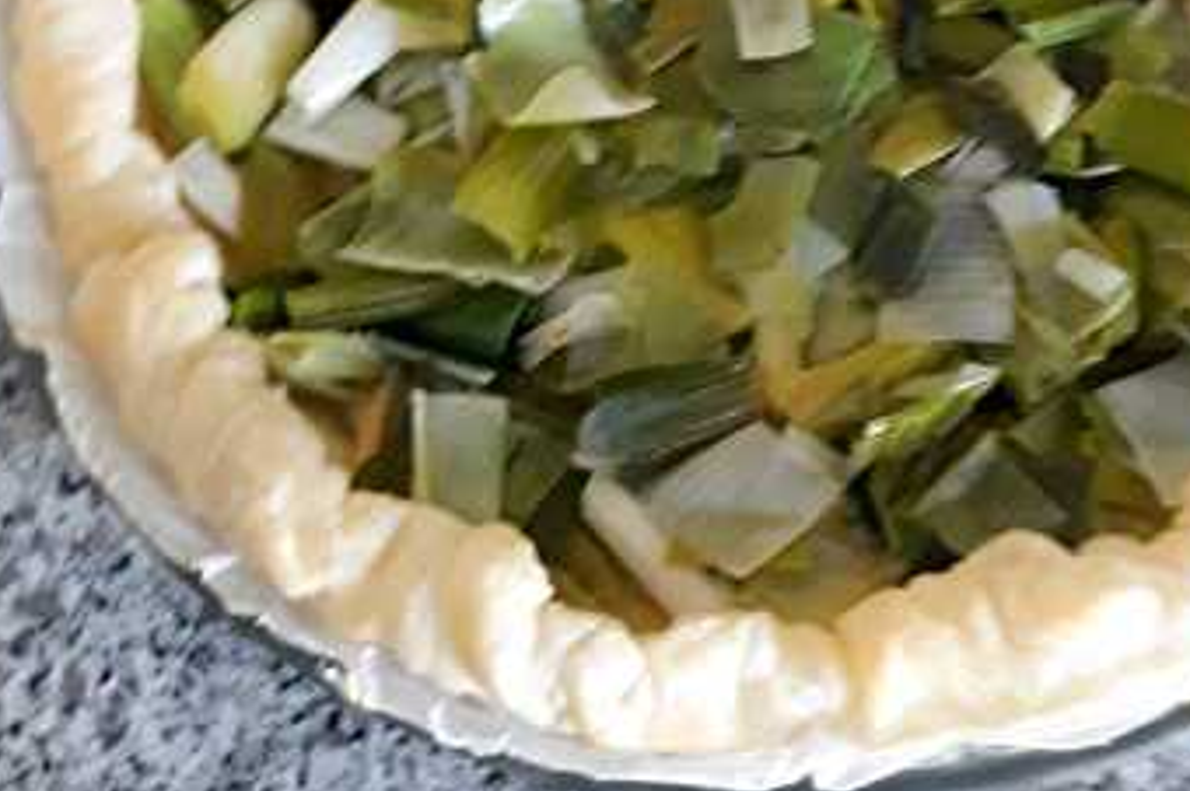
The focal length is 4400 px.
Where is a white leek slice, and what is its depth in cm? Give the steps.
Location: (747, 498)
Opposite edges: (659, 526), (834, 463)
Size in pixels = sqrt((834 - 659)^2 + (526 - 463)^2) = 186 px
True size: about 2.9 cm
Distance from the camera = focal length * true size / size in pixels = 4400 * 2.9 / 186 = 68.6 cm
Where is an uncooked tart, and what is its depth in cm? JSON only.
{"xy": [824, 50], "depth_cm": 72.2}
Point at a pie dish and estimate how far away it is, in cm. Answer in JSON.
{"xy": [1023, 586], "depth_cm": 65.3}
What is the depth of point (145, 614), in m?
0.729
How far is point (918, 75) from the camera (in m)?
0.732
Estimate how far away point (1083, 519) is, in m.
0.685
